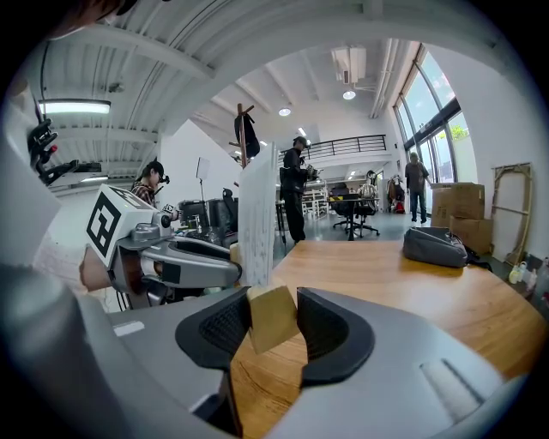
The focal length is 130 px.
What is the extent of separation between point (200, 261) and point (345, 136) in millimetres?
6978

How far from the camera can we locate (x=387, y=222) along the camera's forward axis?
2938 millimetres

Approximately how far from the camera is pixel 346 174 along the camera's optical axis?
18.137ft

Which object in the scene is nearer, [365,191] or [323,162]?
[365,191]

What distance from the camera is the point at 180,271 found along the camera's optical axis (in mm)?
108

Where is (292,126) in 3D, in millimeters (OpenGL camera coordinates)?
(828, 4287, -5041)

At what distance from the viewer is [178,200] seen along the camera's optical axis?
226.6cm

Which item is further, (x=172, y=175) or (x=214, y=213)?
(x=214, y=213)

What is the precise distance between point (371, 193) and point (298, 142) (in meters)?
1.249

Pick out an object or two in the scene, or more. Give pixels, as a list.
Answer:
- card [255,214]

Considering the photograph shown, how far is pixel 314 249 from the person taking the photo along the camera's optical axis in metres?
0.733

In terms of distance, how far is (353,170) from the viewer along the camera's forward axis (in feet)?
17.325

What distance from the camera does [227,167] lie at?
3934 mm

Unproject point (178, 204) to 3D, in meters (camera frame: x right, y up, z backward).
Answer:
(-1.890, 0.340, -2.217)

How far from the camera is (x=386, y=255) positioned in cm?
51.5

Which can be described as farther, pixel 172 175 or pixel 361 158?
pixel 361 158

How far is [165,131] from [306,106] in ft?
17.190

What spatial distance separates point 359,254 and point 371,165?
254.39 inches
